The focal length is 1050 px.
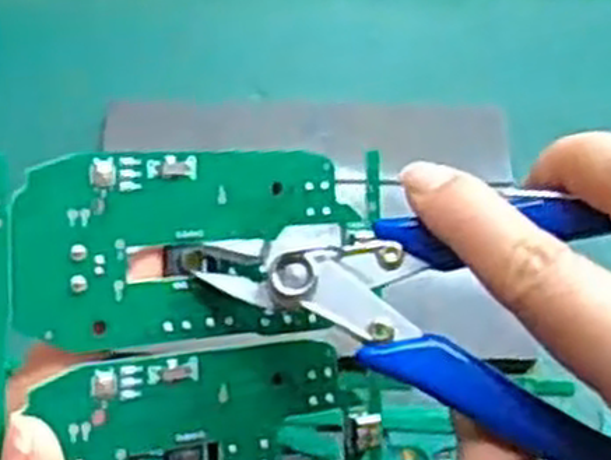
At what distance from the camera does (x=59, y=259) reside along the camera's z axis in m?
0.234

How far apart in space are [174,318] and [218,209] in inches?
1.13

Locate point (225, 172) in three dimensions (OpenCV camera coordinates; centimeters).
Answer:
(-2.0, -1.4, 25.8)

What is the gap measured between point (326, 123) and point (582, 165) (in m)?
0.169

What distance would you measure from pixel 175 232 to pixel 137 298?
1.8cm

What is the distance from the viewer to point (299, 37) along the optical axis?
0.429 metres

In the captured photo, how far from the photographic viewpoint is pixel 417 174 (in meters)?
0.254

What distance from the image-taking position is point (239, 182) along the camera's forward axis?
0.261 metres

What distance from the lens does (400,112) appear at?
1.330ft

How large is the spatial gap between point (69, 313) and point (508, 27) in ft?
0.881

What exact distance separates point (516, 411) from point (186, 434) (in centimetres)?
7.7

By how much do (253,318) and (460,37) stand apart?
0.215m

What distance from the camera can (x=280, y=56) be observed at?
424 millimetres

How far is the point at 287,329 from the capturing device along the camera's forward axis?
0.271 metres

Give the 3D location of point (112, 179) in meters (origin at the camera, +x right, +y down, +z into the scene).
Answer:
(-0.045, -0.012, 0.240)

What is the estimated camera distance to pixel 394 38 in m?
0.432

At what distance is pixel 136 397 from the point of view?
0.249m

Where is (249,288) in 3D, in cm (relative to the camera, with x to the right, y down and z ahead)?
(-1.4, 1.4, 25.7)
